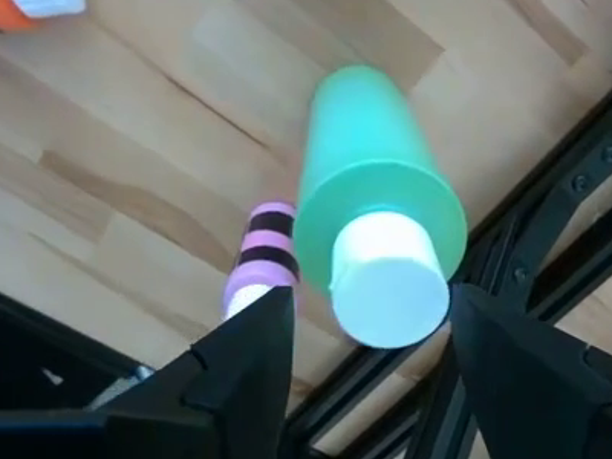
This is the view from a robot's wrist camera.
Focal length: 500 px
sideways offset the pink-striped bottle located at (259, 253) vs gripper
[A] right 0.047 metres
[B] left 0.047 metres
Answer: [B] left 0.047 metres
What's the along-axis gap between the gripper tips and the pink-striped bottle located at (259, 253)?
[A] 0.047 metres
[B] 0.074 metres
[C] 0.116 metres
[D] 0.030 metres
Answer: [C] 0.116 metres
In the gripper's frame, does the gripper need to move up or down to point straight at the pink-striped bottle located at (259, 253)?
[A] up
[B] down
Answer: [B] down
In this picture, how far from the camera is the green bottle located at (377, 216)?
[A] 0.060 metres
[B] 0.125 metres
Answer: [B] 0.125 metres
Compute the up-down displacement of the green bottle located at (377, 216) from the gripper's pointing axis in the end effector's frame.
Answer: Up 0.014 metres
